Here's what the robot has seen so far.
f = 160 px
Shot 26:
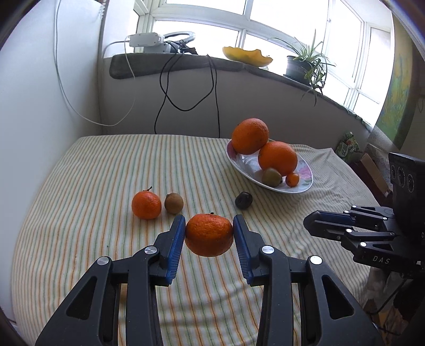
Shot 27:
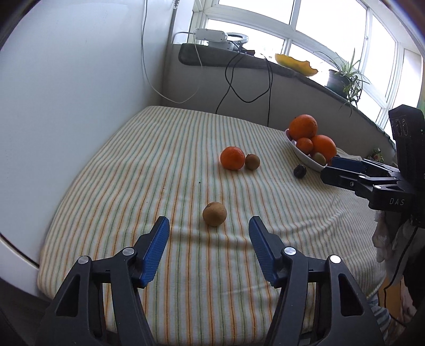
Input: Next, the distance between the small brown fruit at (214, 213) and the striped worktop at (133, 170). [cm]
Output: 12.9
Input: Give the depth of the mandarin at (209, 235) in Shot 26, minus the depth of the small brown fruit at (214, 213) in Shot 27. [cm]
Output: -4.9
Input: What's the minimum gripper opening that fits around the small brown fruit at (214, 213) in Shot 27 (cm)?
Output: 2.6
